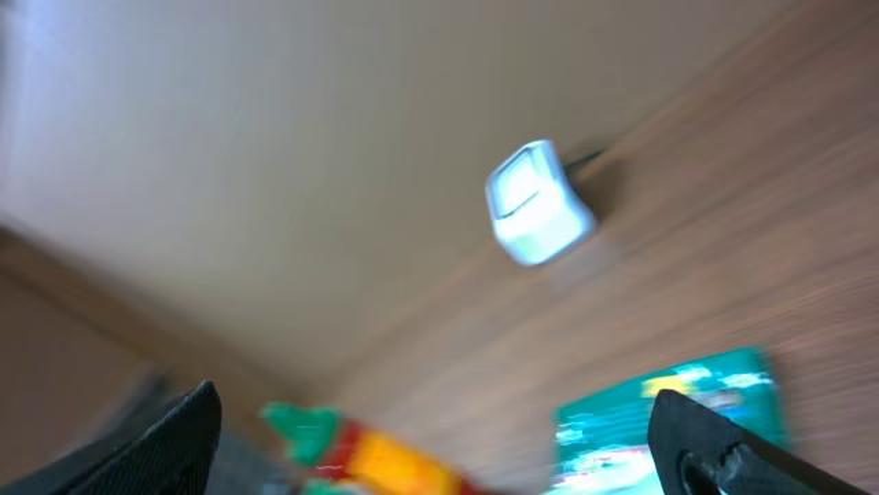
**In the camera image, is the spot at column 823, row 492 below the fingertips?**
yes

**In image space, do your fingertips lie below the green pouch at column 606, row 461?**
no

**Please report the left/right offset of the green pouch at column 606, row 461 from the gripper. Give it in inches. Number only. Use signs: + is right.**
4.0

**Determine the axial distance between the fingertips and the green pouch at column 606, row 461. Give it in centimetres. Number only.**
11.4

